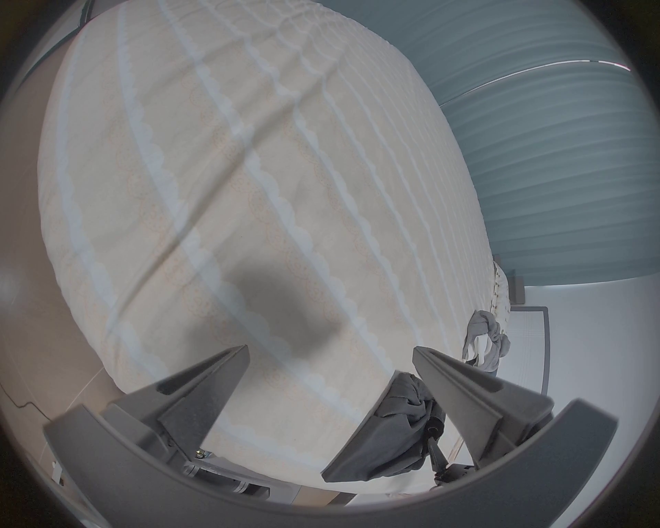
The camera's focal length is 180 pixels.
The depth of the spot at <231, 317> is 11.7 cm.
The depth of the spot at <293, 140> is 15.7 cm.
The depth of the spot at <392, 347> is 22.5 cm.
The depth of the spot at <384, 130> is 26.5 cm.
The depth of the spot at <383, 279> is 22.0 cm.
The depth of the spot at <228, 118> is 11.7 cm.
